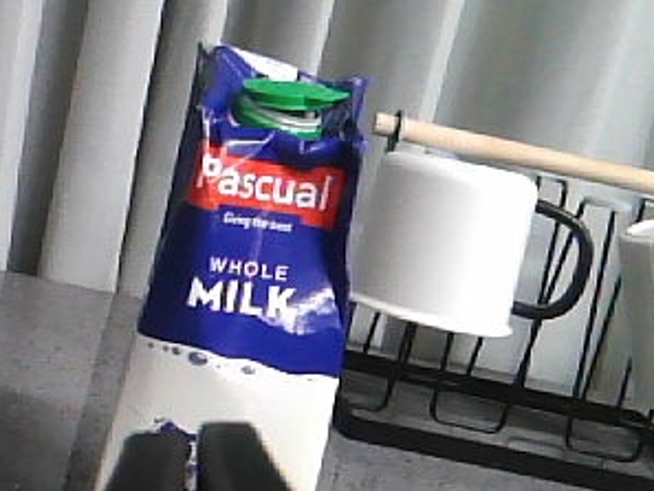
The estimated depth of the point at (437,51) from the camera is 31.6in.
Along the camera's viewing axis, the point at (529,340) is 26.3in out.
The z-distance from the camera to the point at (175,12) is 29.3in.
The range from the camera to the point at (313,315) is 13.6in.
